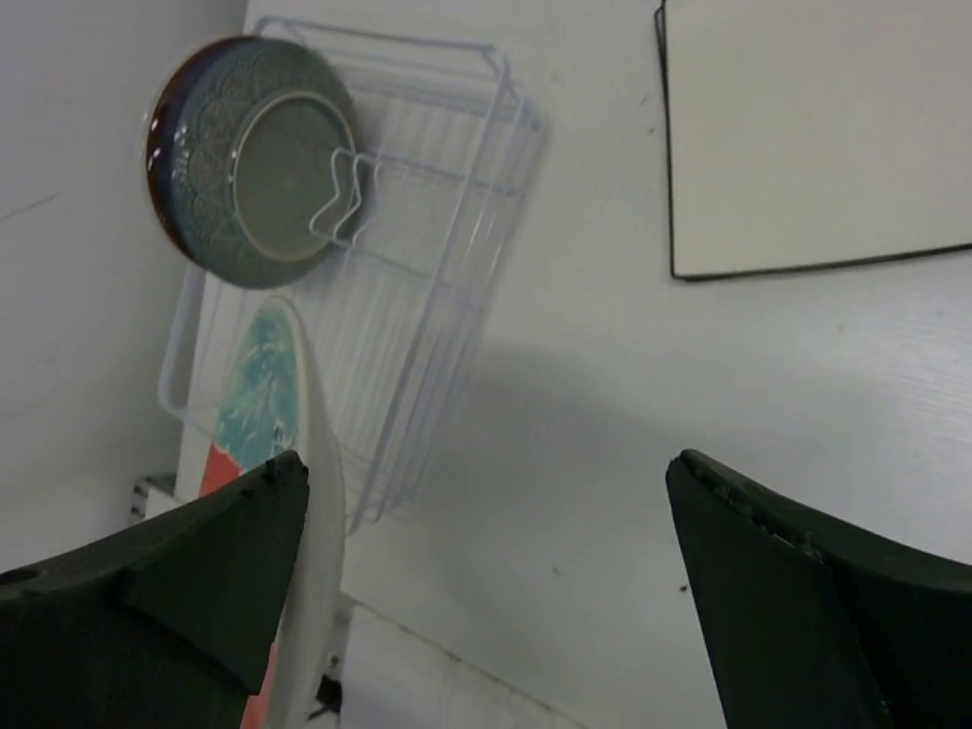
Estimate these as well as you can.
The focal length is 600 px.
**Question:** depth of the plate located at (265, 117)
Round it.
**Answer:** 47 cm.

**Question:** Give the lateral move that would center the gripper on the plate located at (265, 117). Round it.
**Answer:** Left: 17 cm.

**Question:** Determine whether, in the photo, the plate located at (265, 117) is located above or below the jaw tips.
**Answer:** Above.

